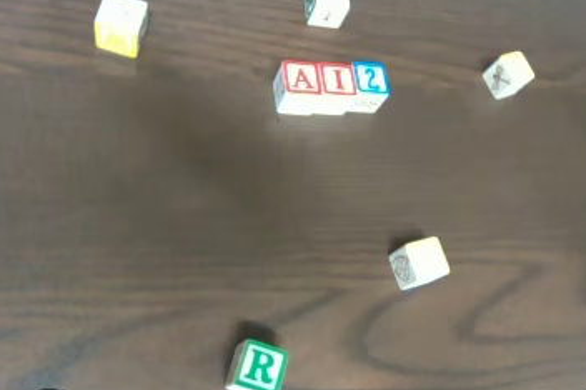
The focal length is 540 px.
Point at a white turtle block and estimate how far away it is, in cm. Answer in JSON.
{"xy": [508, 75], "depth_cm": 50.6}
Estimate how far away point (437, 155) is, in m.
0.48
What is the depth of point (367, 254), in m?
0.42
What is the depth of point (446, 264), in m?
0.41
